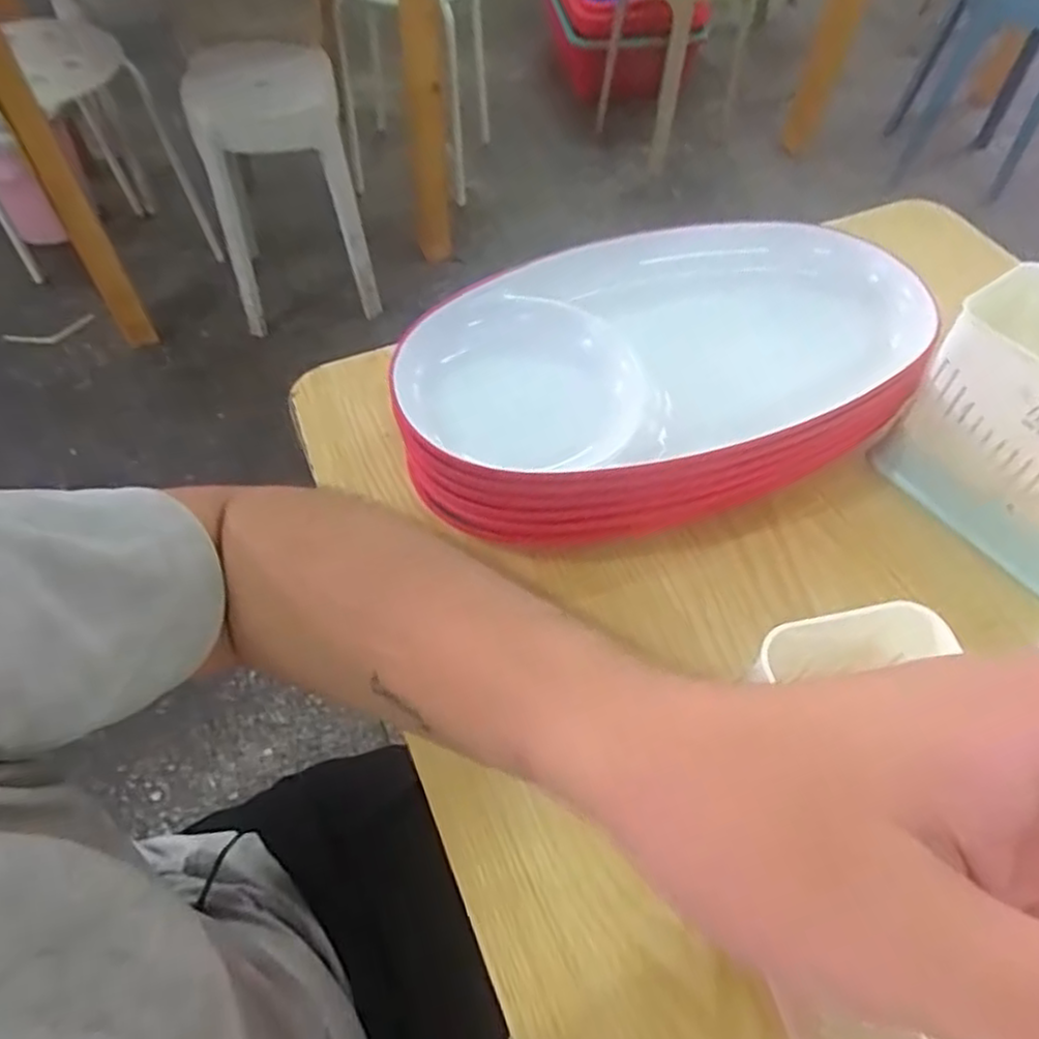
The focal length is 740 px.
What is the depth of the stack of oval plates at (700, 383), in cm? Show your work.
Endpoints: (402, 442), (937, 308)
Real size ≈ 33.4 cm
Apparent size = √((937 - 402)² + (442 - 308)²) = 552 px
Depth = focal length × real size / apparent size = 740 × 33.4 / 552 = 44.8 cm
